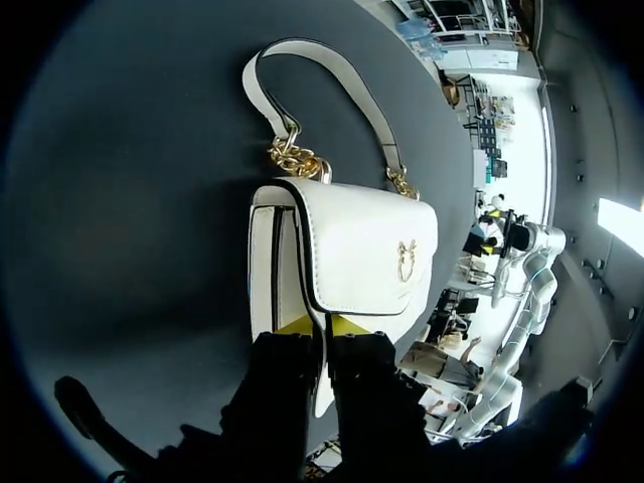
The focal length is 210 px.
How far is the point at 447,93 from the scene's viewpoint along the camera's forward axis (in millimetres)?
3360

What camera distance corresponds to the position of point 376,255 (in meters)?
0.124

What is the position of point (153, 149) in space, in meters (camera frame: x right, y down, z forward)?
(-0.081, -0.044, 0.072)

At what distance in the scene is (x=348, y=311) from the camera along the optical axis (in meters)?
0.107

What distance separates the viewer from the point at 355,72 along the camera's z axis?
142 millimetres

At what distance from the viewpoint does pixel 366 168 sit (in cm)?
19.7

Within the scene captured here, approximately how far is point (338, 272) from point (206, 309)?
8.0cm

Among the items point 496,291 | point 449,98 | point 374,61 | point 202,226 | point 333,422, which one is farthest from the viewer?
point 449,98

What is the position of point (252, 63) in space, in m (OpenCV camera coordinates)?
(-0.041, -0.103, 0.088)

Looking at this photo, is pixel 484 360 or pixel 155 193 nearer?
pixel 155 193

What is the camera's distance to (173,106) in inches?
2.85

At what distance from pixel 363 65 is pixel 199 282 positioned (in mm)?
247

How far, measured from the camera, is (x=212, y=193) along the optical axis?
0.332 ft

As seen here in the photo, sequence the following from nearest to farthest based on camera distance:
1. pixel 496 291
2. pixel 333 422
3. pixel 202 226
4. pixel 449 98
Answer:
1. pixel 202 226
2. pixel 333 422
3. pixel 496 291
4. pixel 449 98

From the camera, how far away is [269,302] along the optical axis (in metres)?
0.112

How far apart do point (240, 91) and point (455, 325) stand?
5.208 meters

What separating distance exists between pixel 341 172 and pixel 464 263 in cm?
504.7

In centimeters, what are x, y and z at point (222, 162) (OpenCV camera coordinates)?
(-5.4, -4.2, 10.2)

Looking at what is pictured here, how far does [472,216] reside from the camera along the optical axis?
1352 mm

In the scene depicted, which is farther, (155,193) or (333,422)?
(333,422)

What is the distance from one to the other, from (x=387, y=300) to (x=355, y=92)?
179 mm

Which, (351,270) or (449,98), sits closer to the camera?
(351,270)

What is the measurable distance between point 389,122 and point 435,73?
489.2 cm
